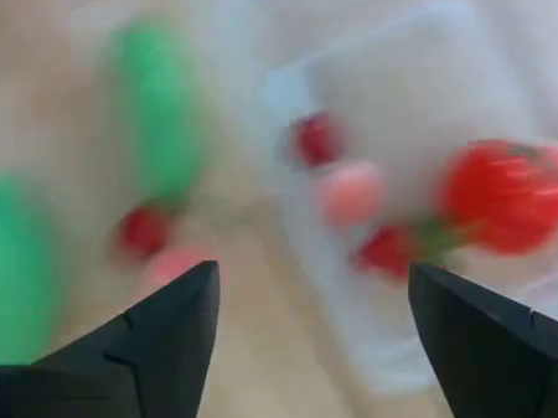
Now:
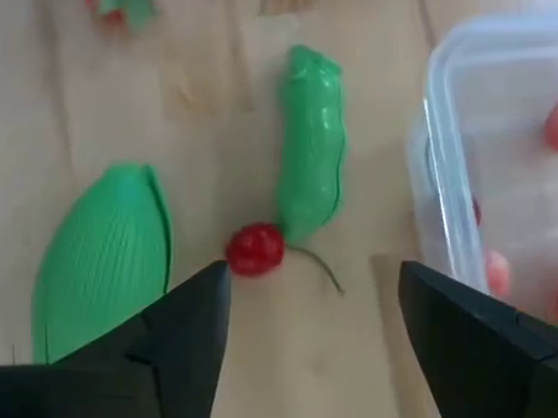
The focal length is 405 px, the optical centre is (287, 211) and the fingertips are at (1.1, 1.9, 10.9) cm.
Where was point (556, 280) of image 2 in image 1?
[434, 171]
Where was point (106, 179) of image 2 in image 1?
out of view
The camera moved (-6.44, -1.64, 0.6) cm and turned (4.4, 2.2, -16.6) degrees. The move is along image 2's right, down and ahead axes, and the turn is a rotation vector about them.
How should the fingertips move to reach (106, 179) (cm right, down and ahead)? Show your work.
Same point in image 1: out of view, so can't triangulate
Depth by eye ≈ 16.7 cm
Right of the camera = (x - centre x) * depth / focal length = (106 - 287) * 16.7 / 405 = -7.5 cm
Down from the camera = (y - centre y) * depth / focal length = (179 - 211) * 16.7 / 405 = -1.3 cm
From the fingertips = (right, down, depth) - fingertips = (-7.5, -1.3, 16.7) - (1.1, 1.9, 10.9) = (-8.6, -3.2, 5.8) cm
Is that point where the fingertips would close? no
